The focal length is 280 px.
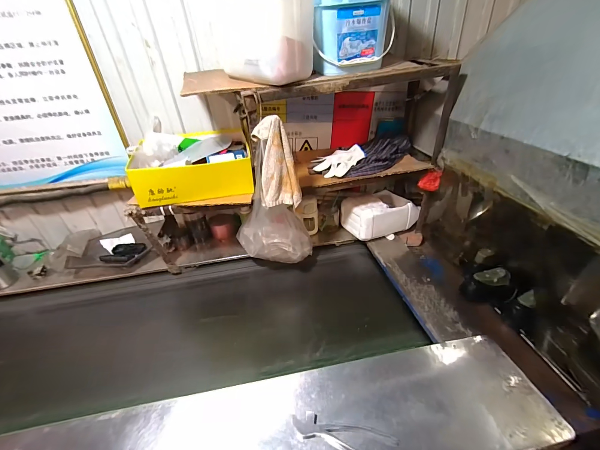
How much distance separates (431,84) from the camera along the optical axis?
95.0cm

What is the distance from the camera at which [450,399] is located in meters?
0.581

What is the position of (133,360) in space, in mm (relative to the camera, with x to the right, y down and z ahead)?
(-436, 356, 729)

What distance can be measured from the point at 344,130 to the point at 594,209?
73.9 cm

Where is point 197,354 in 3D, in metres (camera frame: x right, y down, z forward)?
(-0.276, 0.349, 0.745)

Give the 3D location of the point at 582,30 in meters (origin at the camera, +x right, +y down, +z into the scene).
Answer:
(0.540, -0.372, 0.530)

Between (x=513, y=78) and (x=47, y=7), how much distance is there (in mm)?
1215

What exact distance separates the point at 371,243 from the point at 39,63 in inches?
46.91

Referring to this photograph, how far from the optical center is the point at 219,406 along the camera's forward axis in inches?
22.88

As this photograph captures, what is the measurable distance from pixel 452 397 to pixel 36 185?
1380mm

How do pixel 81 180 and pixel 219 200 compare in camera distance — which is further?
pixel 81 180

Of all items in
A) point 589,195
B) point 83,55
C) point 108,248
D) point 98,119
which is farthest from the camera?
point 108,248

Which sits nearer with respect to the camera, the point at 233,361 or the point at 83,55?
the point at 233,361

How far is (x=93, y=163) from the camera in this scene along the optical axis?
3.197ft

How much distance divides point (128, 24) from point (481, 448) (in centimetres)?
132.0

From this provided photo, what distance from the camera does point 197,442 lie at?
53.2cm

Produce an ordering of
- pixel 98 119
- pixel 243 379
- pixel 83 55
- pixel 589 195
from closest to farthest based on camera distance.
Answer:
pixel 589 195 → pixel 243 379 → pixel 83 55 → pixel 98 119

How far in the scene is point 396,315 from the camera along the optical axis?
78.3cm

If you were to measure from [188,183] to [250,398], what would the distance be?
57.5 centimetres

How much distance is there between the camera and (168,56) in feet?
2.808

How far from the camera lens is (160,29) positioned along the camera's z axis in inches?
32.18

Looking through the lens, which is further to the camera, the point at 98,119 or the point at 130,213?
the point at 98,119

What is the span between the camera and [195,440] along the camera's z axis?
0.534 m
